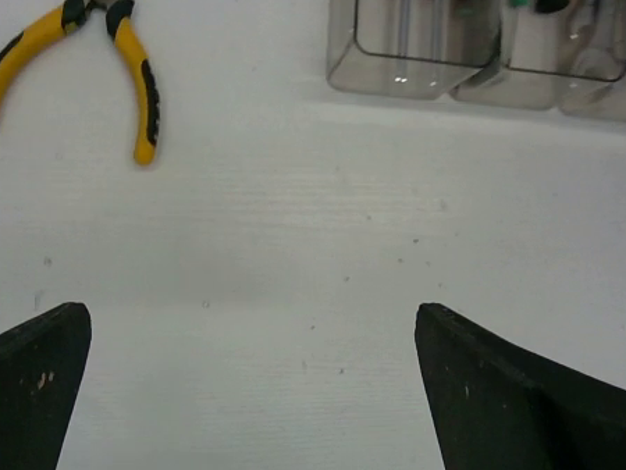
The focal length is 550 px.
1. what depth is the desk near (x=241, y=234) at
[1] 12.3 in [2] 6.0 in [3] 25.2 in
[1] 12.3 in
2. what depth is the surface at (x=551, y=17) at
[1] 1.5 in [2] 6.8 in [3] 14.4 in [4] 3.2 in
[3] 14.4 in
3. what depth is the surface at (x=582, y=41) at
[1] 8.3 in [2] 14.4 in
[2] 14.4 in
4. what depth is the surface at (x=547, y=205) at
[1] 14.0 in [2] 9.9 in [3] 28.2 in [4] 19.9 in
[1] 14.0 in
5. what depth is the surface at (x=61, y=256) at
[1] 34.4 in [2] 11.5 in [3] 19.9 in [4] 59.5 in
[2] 11.5 in
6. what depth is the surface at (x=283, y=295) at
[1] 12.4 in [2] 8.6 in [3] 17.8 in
[1] 12.4 in
